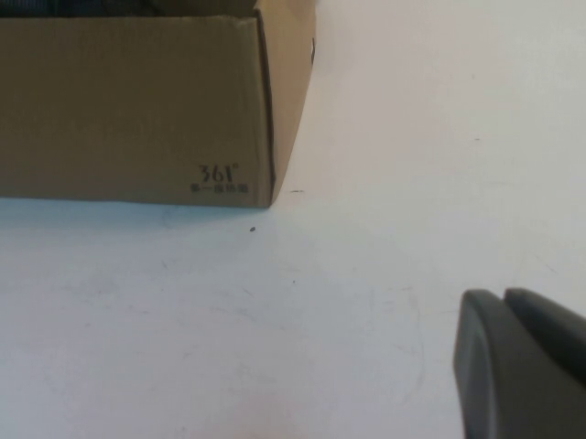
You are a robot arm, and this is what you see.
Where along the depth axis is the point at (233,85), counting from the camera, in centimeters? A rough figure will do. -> 29
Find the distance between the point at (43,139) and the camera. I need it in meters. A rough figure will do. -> 0.34
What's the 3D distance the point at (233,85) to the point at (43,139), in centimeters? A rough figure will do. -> 13
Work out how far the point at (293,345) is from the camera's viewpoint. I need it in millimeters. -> 277
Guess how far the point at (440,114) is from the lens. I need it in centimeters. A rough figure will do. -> 44
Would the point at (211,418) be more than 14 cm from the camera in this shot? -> yes
